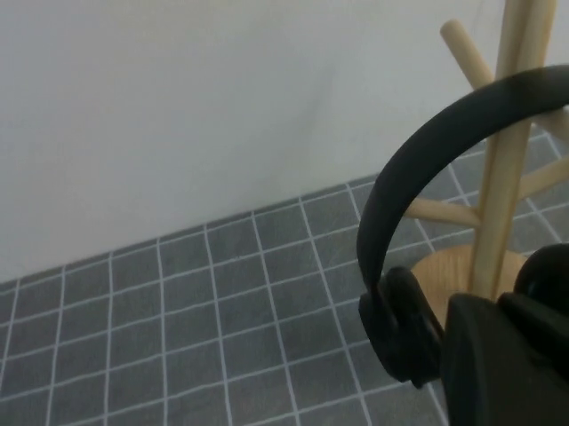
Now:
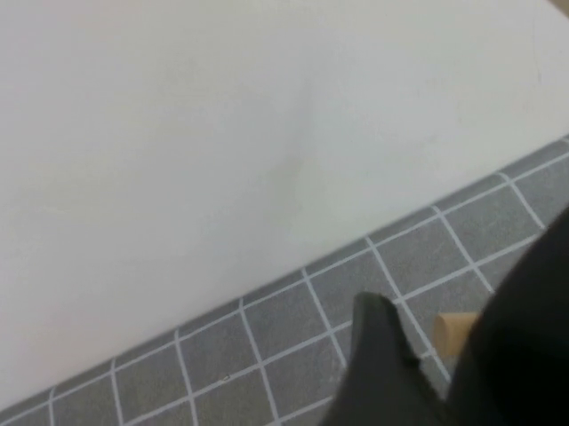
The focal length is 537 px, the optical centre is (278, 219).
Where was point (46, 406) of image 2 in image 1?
[107, 261]
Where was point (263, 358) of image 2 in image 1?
[264, 248]
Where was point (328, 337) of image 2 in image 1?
[309, 241]
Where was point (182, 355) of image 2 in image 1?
[208, 240]
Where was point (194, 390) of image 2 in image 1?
[214, 262]
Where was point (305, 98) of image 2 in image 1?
[322, 78]
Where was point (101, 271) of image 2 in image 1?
[166, 171]
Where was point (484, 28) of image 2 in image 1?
[445, 52]
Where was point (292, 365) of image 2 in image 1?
[282, 254]
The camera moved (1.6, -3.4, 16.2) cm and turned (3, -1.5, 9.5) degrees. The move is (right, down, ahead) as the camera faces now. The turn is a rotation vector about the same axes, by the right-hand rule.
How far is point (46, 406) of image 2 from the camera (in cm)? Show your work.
In image 1: (107, 261)
Lens distortion: small
Corrected for the turn = (107, 261) rotated by (-3, 1.5, -9.5) degrees = (133, 315)
Shift in y = 315 − 406 = -91 px
Pixels from centre = 315 − 219 = 96 px
Depth = (focal length × move down − pixels from centre × move ahead) / shift = (537 × (-3.4) − 96 × 16.2) / (-91) = (-1825.8 − 1555.2) / (-91) = -3381 / (-91) = 37.2 cm
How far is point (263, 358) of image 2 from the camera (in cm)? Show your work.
In image 1: (264, 248)
Lens distortion: small
Corrected for the turn = (264, 248) rotated by (-3, 1.5, -9.5) degrees = (285, 277)
Shift in y = 277 − 358 = -81 px
Pixels from centre = 277 − 219 = 58 px
Depth = (focal length × move down − pixels from centre × move ahead) / shift = (537 × (-3.4) − 58 × 16.2) / (-81) = (-1825.8 − 939.6) / (-81) = -2765.4 / (-81) = 34.1 cm
